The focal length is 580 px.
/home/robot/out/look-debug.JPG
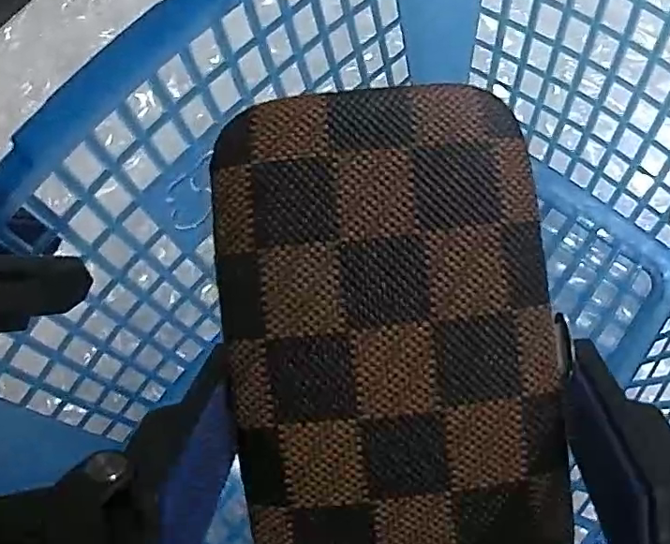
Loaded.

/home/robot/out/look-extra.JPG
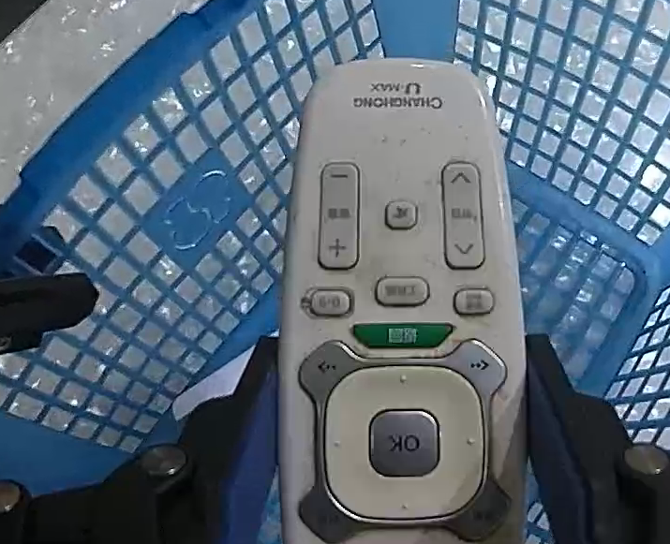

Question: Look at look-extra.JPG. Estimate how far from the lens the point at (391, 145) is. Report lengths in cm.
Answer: Approx. 11.5 cm

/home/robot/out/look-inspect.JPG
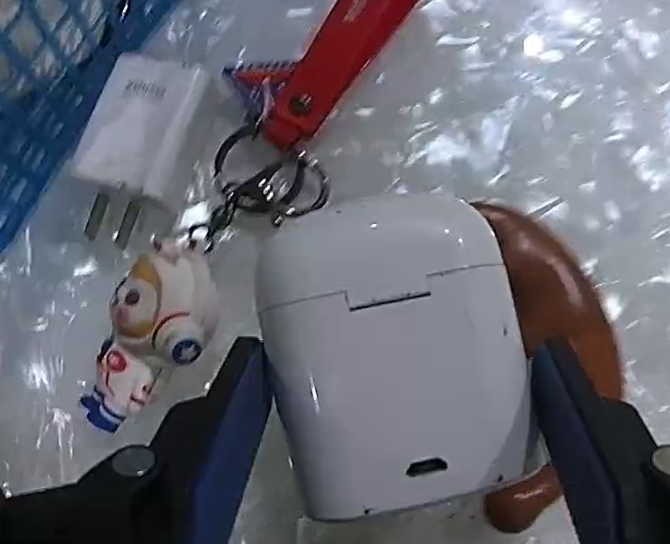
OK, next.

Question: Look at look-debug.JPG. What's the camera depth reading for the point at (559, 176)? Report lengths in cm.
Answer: Approx. 22.8 cm

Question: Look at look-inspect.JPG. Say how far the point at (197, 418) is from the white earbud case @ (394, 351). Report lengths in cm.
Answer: Approx. 3.7 cm

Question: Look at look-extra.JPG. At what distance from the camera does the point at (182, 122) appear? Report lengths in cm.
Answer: Approx. 16.3 cm

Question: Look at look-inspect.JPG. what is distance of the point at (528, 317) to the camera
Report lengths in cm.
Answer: Approx. 15.2 cm

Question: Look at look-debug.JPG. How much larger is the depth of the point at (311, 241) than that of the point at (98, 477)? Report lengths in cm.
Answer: Approx. 2.6 cm

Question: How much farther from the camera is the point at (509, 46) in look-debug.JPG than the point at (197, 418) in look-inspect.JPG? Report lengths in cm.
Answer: 10.4 cm

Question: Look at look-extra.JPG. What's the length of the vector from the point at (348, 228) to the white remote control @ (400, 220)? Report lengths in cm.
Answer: Approx. 1.0 cm

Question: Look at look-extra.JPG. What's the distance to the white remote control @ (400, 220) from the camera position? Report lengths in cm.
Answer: Approx. 11.1 cm

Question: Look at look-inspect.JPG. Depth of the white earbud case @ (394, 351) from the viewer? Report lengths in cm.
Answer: Approx. 10.4 cm

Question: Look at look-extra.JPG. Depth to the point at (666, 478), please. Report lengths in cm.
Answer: Approx. 6.8 cm

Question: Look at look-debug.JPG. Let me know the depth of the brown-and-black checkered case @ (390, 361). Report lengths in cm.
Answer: Approx. 9.7 cm

